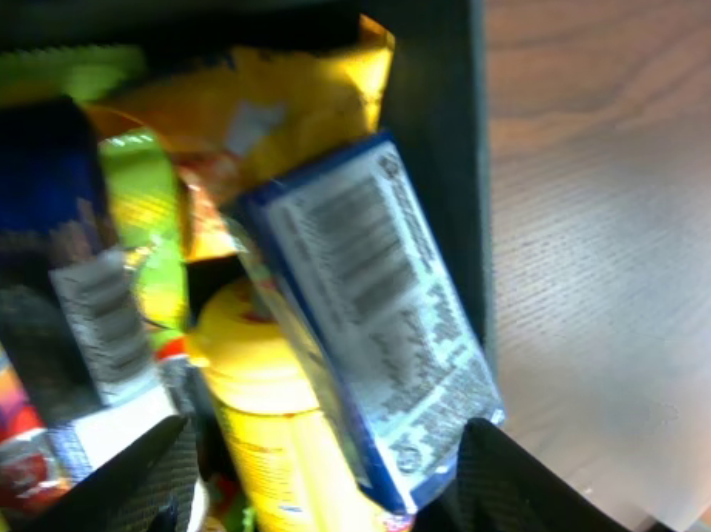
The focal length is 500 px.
Query: How much does the wrist need to advance for the fingertips to be even with the small blue-grey packet located at (338, 250)? Measure in mm. A rough figure will do. Digits only.
Result: 18
Query: What lateral correction lines the TCP up with the small blue-grey packet located at (338, 250)? Measure in mm. A rough figure will do. Digits only. Positive means left.
Result: -4
